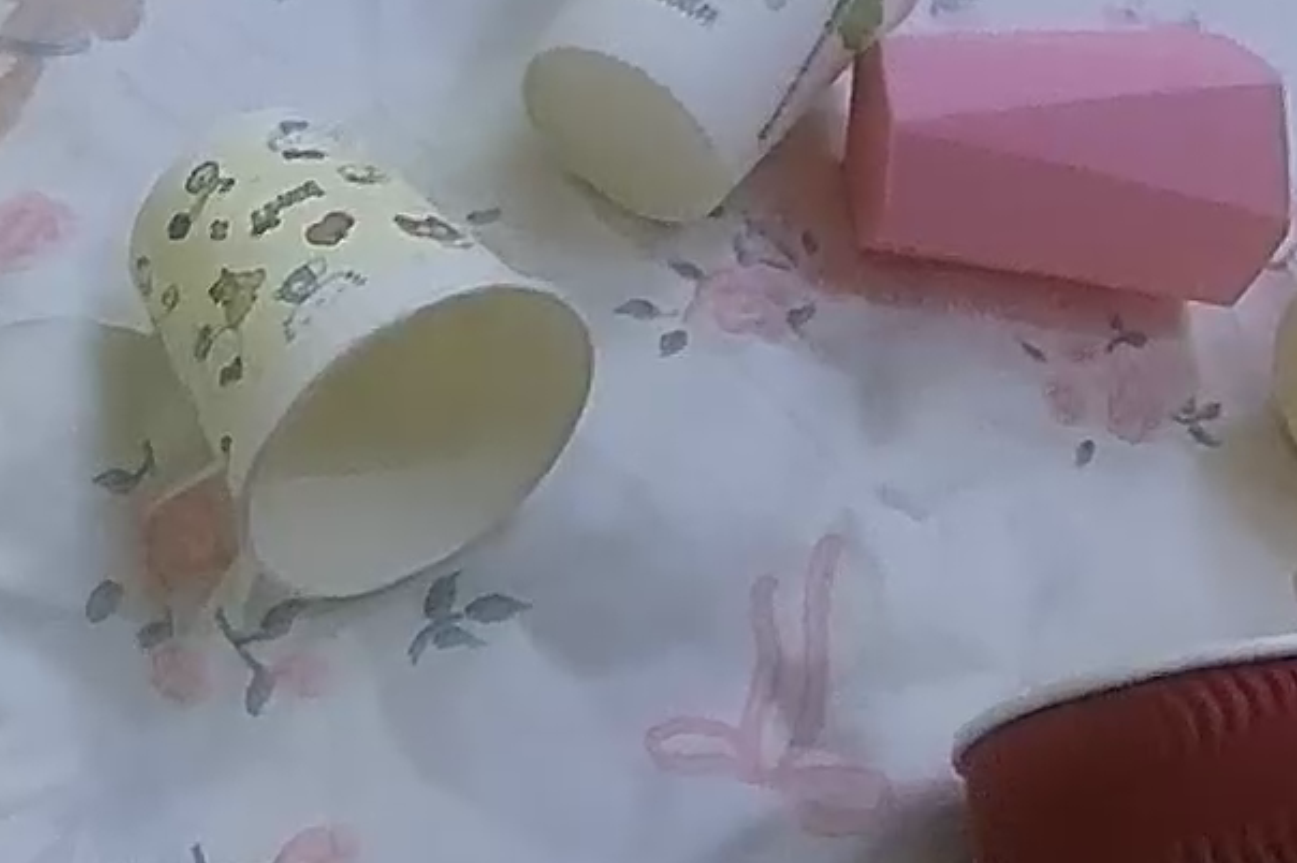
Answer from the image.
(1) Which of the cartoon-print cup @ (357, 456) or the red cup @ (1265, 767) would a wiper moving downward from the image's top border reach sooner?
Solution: the cartoon-print cup
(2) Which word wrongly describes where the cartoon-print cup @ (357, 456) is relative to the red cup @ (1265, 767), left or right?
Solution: right
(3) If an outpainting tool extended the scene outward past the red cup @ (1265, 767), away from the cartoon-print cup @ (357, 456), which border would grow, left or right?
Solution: right
